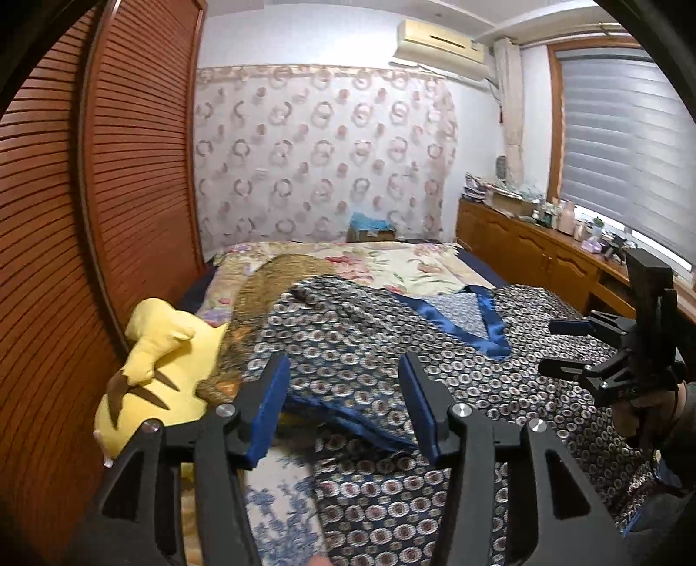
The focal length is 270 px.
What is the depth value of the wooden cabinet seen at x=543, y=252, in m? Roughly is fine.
Around 1.37 m.
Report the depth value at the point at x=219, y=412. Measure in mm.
Maybe 69 mm.
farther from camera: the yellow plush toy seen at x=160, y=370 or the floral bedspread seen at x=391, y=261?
It would be the floral bedspread.
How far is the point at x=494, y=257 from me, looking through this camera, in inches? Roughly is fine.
The point at x=494, y=257 sits about 74 in away.
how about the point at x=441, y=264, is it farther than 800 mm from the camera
Yes.
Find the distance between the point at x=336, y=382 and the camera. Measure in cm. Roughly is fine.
The depth is 24 cm.
